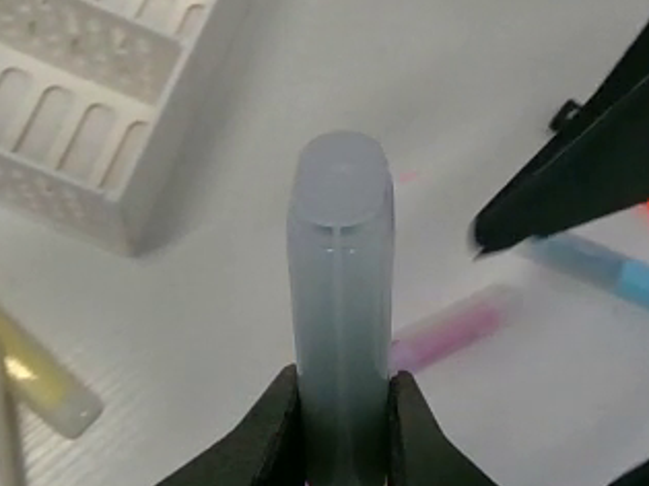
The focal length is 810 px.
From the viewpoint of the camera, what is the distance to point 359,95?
478mm

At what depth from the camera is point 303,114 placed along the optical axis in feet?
1.538

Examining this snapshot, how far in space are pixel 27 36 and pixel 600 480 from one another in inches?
15.28

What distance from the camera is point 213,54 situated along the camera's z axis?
430 mm

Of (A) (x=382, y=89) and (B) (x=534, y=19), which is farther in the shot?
(B) (x=534, y=19)

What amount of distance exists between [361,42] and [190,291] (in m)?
0.182

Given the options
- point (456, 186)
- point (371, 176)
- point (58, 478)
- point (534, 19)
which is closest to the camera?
point (371, 176)

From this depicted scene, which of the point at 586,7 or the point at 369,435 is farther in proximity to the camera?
the point at 586,7

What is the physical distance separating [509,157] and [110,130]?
230 mm

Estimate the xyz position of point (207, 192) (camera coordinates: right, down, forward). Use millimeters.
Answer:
(-63, -27, 446)

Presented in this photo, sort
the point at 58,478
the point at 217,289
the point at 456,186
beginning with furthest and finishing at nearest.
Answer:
the point at 456,186, the point at 217,289, the point at 58,478

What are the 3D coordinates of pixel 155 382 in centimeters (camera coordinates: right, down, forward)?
(-8.5, 7.1, 41.3)

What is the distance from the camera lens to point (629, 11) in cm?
53.1

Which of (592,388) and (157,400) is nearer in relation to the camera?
(157,400)

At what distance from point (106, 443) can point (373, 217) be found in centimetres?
33.5

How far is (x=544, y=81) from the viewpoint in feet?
1.654

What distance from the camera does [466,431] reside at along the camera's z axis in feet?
1.418

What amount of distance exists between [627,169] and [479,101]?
0.302 meters

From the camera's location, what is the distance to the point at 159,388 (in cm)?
41.2

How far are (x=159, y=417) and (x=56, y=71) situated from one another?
19.2 cm

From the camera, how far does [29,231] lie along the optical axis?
16.70 inches

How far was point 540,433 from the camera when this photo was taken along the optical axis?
439 millimetres

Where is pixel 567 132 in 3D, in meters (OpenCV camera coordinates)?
(0.057, -0.026, 0.186)
